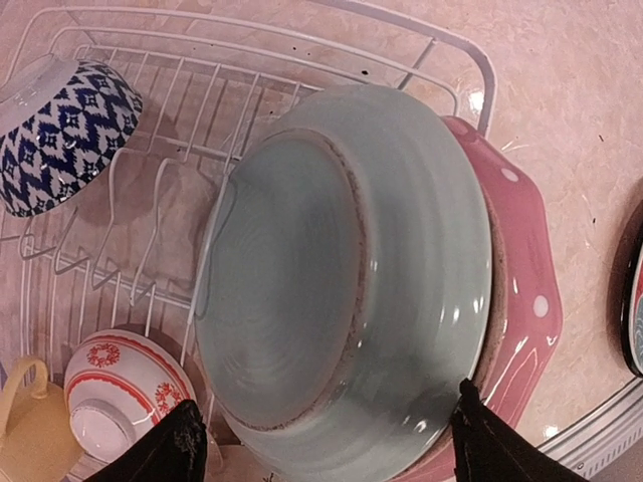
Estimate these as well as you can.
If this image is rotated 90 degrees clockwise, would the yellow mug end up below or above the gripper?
Above
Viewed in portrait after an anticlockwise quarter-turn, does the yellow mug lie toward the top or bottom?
Bottom
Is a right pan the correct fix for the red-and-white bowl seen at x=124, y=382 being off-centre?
No
